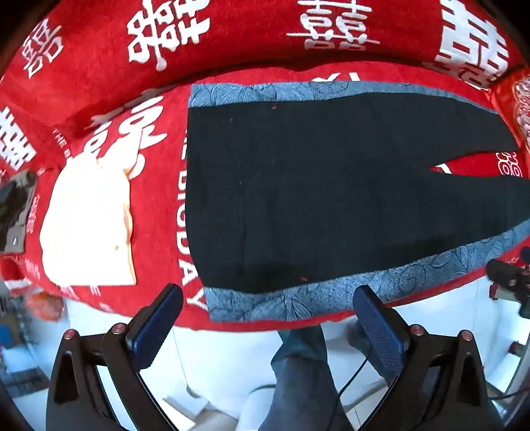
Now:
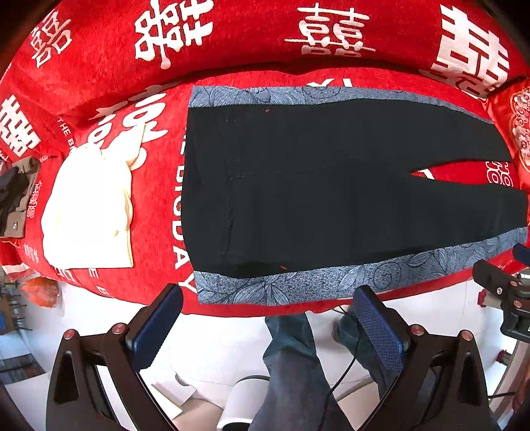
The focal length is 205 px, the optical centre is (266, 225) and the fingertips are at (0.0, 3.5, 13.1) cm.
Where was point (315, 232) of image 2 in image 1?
[335, 237]
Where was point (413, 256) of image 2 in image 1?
[437, 256]
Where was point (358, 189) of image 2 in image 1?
[377, 188]
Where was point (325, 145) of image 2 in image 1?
[339, 142]
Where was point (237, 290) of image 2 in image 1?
[253, 307]
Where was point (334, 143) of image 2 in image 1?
[349, 139]
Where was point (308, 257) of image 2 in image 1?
[329, 265]
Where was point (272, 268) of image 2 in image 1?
[290, 279]
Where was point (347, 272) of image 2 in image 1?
[371, 279]
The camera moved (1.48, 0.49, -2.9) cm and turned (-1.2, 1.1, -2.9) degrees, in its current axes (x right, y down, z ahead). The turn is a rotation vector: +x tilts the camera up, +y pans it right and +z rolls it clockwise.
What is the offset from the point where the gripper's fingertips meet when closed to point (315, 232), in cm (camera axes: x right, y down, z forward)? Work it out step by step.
Same point in image 1: (335, 237)
Lens distortion: too large to triangulate
Estimated depth ≈ 27.3 cm
Right of the camera = (x - centre x) × depth / focal length = (315 - 266) × 27.3 / 205 = 6.5 cm
Down from the camera = (y - centre y) × depth / focal length = (232 - 225) × 27.3 / 205 = 0.9 cm
Offset = (right, down, depth) - fingertips = (6.5, 0.9, 27.3) - (0.0, 3.5, 13.1) = (6.5, -2.6, 14.2) cm
Between the fingers? no
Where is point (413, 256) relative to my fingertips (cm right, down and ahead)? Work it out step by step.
Same point in image 1: (437, 256)
Lens distortion: too large to triangulate
Estimated depth ≈ 25.0 cm
Right of the camera ≈ 22.2 cm
Down from the camera ≈ 4.6 cm
Offset = (right, down, depth) - fingertips = (22.2, 4.6, 25.0) - (0.0, 3.5, 13.1) = (22.2, 1.1, 11.9) cm
Between the fingers? no
